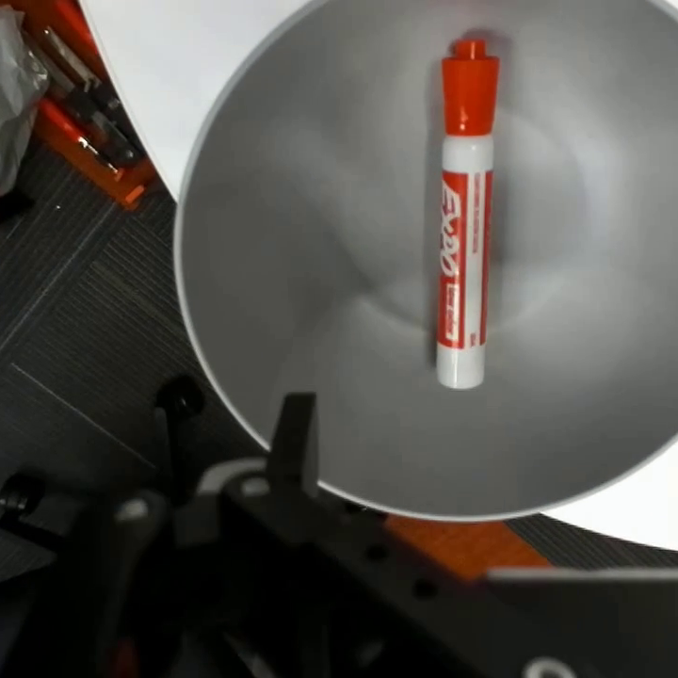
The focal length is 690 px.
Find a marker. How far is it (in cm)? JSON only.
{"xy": [464, 244], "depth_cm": 22.8}
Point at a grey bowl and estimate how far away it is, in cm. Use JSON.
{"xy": [611, 310], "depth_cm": 24.9}
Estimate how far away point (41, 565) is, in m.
1.31
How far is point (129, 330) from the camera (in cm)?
108.0
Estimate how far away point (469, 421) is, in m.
0.26
